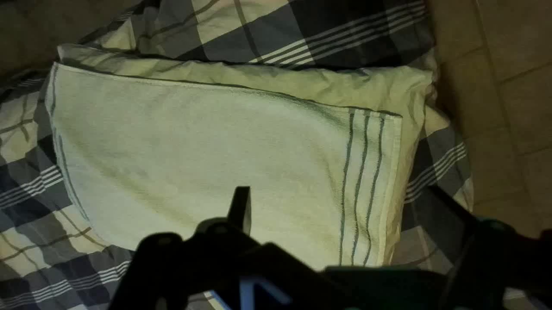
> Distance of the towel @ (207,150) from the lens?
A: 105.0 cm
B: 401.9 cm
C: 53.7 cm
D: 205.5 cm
C
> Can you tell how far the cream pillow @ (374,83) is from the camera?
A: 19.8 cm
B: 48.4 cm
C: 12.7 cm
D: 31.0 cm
B
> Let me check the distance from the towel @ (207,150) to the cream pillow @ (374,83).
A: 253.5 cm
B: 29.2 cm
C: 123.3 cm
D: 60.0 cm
B
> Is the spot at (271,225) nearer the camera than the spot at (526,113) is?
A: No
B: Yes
B
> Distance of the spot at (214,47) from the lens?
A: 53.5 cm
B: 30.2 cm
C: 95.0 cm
A
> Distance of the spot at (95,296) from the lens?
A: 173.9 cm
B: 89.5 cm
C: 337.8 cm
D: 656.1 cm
B
